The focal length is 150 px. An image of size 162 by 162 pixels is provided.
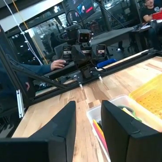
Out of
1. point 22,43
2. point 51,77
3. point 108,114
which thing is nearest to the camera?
point 108,114

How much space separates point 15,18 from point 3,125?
268.5 centimetres

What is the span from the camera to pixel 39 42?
376.5cm

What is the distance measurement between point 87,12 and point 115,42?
0.345 metres

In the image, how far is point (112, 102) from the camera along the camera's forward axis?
17.43 inches

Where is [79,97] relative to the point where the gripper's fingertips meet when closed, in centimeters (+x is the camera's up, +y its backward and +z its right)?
(-5.5, -53.4, -1.1)

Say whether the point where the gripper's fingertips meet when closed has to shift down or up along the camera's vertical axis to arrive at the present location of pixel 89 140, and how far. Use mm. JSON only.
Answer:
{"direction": "down", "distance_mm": 133}

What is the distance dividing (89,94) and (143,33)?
7.424 ft

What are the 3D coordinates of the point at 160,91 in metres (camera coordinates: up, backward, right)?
(-0.030, -0.437, 0.232)

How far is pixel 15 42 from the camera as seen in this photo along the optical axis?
3654mm

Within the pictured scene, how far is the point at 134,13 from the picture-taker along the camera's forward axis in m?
3.796

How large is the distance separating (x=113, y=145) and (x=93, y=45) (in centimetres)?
54.0

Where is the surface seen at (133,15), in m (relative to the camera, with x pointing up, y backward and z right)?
(1.688, -3.814, 1.346)

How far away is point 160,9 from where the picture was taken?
2417mm

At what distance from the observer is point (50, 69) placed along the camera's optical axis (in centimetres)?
115.0

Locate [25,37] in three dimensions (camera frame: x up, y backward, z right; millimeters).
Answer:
(1113, -3670, -1416)

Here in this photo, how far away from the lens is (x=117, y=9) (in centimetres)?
377.8

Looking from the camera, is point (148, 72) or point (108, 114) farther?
point (148, 72)

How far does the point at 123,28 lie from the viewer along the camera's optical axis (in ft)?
4.021

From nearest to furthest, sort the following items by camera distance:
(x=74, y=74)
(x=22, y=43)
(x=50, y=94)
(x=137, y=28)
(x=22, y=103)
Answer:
(x=22, y=103) → (x=50, y=94) → (x=74, y=74) → (x=137, y=28) → (x=22, y=43)

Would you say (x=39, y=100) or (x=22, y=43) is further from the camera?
(x=22, y=43)

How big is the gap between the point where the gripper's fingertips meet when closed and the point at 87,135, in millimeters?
313

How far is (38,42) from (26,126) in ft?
11.532

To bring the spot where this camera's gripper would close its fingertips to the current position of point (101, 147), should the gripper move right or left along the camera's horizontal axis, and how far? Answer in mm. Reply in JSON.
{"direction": "right", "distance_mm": 41}

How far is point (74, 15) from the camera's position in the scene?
1.395m

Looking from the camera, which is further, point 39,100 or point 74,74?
point 74,74

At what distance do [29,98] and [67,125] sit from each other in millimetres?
777
